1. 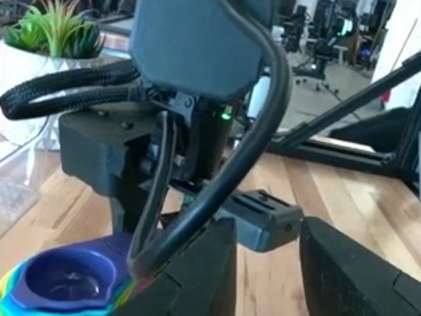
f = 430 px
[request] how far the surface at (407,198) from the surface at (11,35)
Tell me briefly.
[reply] Approximately 24.8 in.
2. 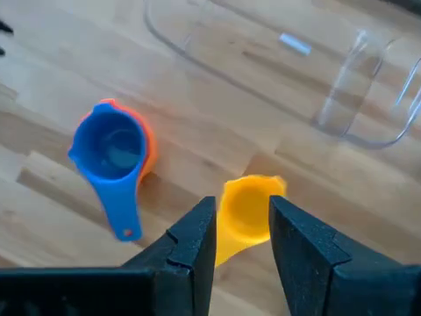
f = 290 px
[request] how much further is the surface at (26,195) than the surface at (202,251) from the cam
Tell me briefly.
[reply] Depth difference is 11.5 in.
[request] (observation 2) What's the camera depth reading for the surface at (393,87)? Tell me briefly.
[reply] I'd estimate 13.4 in.
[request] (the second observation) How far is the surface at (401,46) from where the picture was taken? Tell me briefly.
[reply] Around 13.5 in.
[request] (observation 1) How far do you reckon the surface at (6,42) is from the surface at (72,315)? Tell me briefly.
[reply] The distance is about 17.4 in.
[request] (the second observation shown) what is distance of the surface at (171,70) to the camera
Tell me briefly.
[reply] Close to 14.0 in.
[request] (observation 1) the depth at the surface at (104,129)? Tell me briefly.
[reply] It's 9.2 in away.
